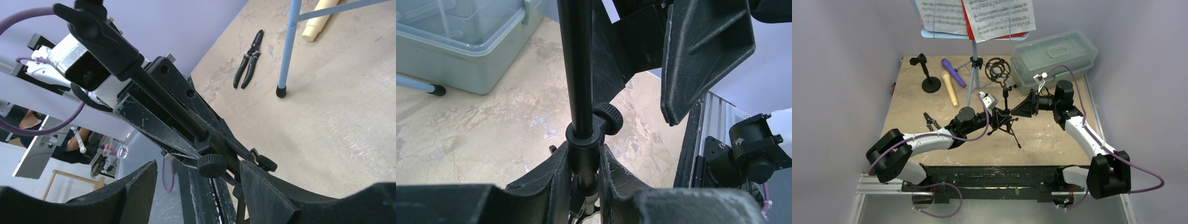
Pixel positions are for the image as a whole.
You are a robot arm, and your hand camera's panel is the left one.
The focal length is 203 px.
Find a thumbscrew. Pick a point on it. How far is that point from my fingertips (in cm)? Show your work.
Where the fingertips would meet: pixel (198, 164), depth ≈ 14.6 cm
Thumbscrew: pixel (211, 164), depth ≈ 14.4 cm
Ahead = object depth - fingertip depth = 14.4 - 14.6 = -0.2 cm
Right of the fingertips ≈ 0.9 cm
Down from the fingertips ≈ 0.0 cm
Distance = √(ahead² + right² + down²) = √((-0.2)² + 0.9² + 0.0²) = 0.9 cm
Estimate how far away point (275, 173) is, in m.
0.359
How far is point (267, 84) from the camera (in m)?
0.464
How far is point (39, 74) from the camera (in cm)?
37.6
